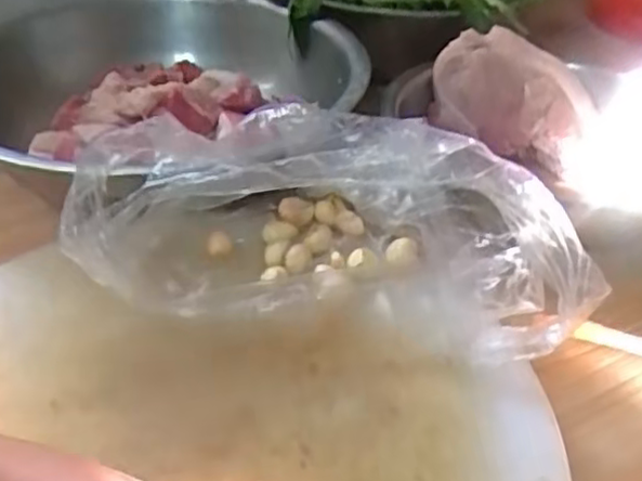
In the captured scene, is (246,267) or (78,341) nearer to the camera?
(78,341)

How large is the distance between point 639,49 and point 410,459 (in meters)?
0.78

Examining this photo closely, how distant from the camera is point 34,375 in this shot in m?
0.46

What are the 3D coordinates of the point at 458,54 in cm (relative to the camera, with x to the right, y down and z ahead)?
(12.8, -17.3, 68.3)

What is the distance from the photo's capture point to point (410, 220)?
0.53 meters

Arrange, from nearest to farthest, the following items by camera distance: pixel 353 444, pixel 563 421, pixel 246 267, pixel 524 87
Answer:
1. pixel 353 444
2. pixel 563 421
3. pixel 246 267
4. pixel 524 87

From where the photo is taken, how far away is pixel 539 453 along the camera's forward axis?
0.41 m

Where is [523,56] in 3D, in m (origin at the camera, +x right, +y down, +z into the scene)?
(0.194, -0.176, 0.702)

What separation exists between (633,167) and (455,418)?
0.40m

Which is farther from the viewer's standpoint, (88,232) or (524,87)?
(524,87)

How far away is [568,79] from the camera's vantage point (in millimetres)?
722

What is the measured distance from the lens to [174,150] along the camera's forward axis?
48.6 cm

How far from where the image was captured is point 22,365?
46.0 cm

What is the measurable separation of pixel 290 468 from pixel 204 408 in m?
0.07

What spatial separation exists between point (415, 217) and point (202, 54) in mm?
385

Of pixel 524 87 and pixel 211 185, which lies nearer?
pixel 211 185

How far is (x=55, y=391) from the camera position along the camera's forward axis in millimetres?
452

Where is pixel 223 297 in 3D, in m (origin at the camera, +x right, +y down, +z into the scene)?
(-0.063, 0.037, 0.482)

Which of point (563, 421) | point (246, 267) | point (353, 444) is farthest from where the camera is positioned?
point (246, 267)

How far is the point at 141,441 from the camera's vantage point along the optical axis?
1.409 ft

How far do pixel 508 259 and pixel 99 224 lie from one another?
267mm

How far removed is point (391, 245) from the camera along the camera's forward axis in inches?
21.16

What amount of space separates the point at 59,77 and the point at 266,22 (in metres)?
0.23
